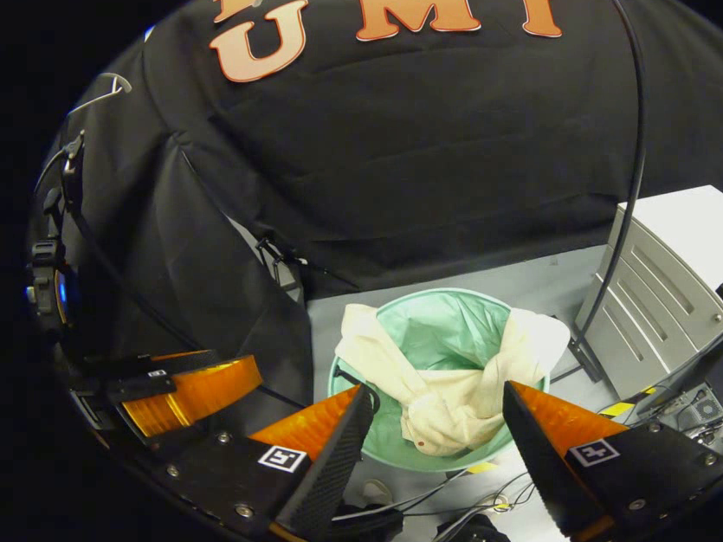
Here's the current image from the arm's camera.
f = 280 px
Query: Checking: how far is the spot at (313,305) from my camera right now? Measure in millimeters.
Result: 1221 millimeters or so.
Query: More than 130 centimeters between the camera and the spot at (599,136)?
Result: No.
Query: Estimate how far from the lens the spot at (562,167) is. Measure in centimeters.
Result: The camera is 67.6 centimeters from the spot at (562,167).
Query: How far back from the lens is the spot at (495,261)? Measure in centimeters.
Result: Close to 95.3 centimeters.
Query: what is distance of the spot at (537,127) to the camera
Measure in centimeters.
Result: It's 60.7 centimeters away.
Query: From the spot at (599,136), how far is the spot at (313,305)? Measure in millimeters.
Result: My estimate is 1379 millimeters.
